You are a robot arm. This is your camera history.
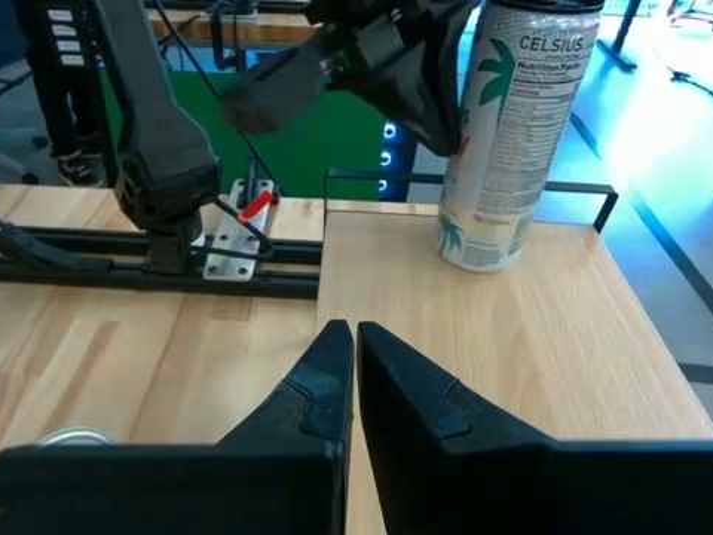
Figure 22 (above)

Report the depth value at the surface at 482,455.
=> Around 5.6 centimeters.
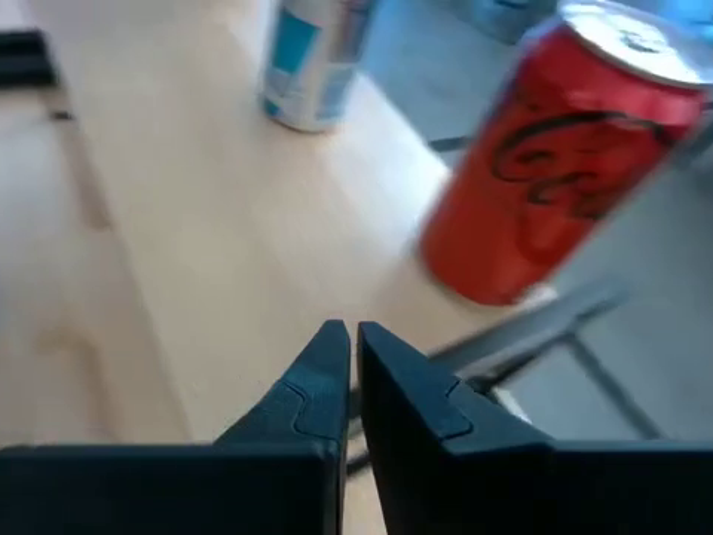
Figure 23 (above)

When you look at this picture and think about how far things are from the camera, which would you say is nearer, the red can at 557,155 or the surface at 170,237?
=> The red can at 557,155.
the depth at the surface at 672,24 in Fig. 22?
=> Around 416.5 centimeters.
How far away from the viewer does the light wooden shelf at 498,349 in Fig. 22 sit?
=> Around 27.2 centimeters.
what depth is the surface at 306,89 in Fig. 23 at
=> Around 26.2 centimeters.
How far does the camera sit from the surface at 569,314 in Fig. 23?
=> Around 21.7 centimeters.
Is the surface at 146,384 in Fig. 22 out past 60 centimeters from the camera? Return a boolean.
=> False
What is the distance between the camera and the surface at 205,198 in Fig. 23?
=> Around 23.6 centimeters.
